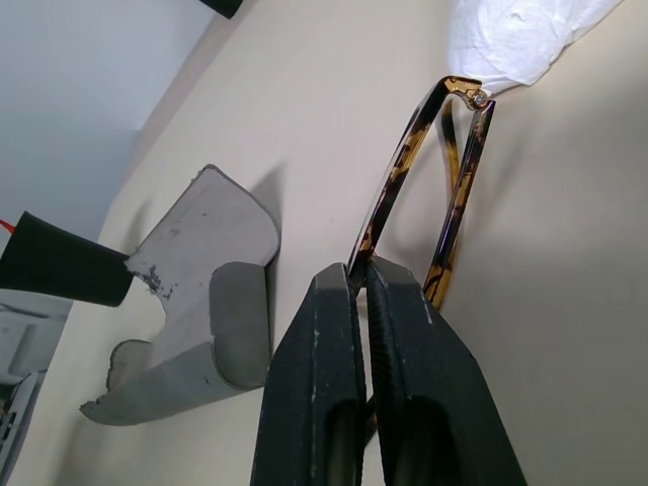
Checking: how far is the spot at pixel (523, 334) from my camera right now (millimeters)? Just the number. 93
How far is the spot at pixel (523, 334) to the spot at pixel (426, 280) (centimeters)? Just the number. 2.9
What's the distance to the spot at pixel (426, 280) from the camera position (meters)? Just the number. 0.113
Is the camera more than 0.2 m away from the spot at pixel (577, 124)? no
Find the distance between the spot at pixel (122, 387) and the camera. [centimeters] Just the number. 21.9
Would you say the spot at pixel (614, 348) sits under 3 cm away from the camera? no
